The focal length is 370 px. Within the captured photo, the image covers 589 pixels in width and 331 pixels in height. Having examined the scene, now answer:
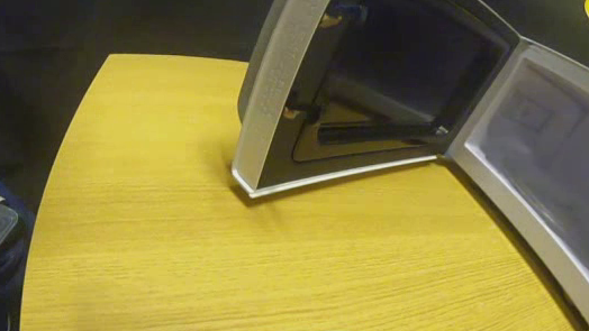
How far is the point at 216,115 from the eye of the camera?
40.4 centimetres

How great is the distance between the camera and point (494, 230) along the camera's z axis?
0.367 m

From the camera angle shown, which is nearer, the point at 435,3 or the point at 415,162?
the point at 435,3

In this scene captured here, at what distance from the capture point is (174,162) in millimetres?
304

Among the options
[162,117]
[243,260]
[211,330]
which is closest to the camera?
[211,330]

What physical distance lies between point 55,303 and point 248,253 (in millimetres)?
133

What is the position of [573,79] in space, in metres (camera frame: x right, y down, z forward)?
(0.306, -0.144, 0.318)

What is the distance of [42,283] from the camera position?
168 millimetres

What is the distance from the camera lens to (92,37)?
0.975 m

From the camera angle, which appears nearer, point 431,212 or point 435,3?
point 435,3

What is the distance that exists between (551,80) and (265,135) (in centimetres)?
36.4

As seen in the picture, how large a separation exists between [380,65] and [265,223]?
165 millimetres

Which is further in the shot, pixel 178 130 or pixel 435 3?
pixel 178 130

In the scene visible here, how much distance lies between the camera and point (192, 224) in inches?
9.65

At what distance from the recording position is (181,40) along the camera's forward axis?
1.156m

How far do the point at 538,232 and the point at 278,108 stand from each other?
1.050ft

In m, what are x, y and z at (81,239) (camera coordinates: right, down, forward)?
(-0.143, 0.044, 0.206)

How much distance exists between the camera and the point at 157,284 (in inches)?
7.59

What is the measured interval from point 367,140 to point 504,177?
0.230 meters

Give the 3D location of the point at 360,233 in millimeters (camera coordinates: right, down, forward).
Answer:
(54, 63, 287)

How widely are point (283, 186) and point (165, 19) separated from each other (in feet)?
3.598

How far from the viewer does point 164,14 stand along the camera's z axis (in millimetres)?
1076

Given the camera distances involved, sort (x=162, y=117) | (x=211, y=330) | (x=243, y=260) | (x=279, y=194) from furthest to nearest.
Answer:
(x=162, y=117), (x=279, y=194), (x=243, y=260), (x=211, y=330)
